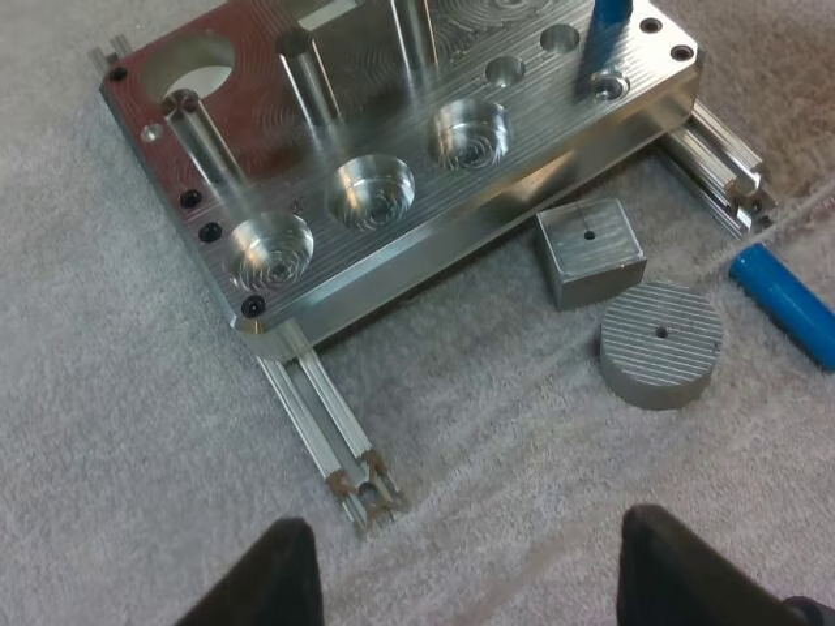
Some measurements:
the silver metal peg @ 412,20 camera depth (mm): 355
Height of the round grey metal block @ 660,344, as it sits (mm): 28
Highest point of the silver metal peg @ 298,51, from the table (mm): 101
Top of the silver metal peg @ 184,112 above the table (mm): 101
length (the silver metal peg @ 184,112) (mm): 46
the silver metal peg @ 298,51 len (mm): 44
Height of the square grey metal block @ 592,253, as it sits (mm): 29
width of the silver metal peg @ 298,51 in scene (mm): 15
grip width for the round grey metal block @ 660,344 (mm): 47
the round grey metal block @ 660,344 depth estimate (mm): 333
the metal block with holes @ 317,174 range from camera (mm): 360
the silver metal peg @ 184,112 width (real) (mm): 16
